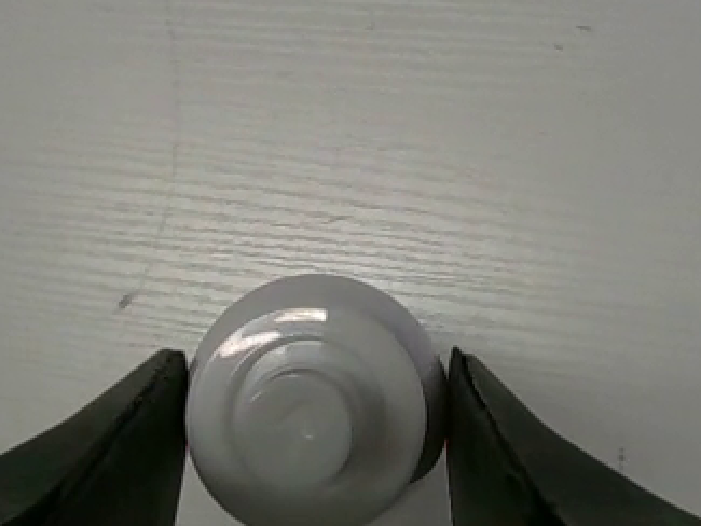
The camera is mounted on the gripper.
distance the bottle at (315, 434) and the spot at pixel (61, 335)
Answer in a sentence.

A straight line from the bottle at (315, 434) to the spot at pixel (61, 335) would be 0.168 m long.

distance the spot at pixel (3, 289) and the spot at pixel (24, 471)
Answer in a sentence.

A straight line from the spot at pixel (3, 289) to the spot at pixel (24, 471) would be 0.186 m long.

distance the spot at pixel (693, 412) and the spot at pixel (335, 147)
Answer in a sentence.

A straight line from the spot at pixel (693, 412) to the spot at pixel (335, 147) would be 0.132 m long.

distance the spot at pixel (641, 516) and the spot at pixel (175, 31)
Answer in a sentence.

A straight line from the spot at pixel (641, 516) to the spot at pixel (175, 31) would be 0.226 m long.

does the spot at pixel (175, 31) sit closer to the lens than the bottle at (315, 434) does
Return a boolean.

false

Is the spot at pixel (641, 516) less than 0.2 m from the camera? Return a boolean.

true

